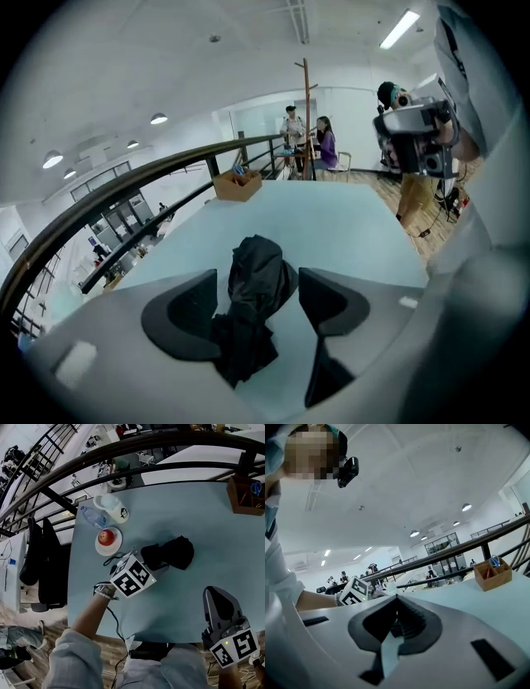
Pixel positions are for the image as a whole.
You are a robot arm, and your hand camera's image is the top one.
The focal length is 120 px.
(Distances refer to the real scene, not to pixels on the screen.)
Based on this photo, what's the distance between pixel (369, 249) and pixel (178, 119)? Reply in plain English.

Just about 587.9 cm.

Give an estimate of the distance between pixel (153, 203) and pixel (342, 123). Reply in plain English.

Approximately 932.7 cm.

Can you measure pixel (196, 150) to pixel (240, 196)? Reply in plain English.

About 38.9 cm.

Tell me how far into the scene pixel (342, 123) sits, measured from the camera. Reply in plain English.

Maybe 263.4 cm.

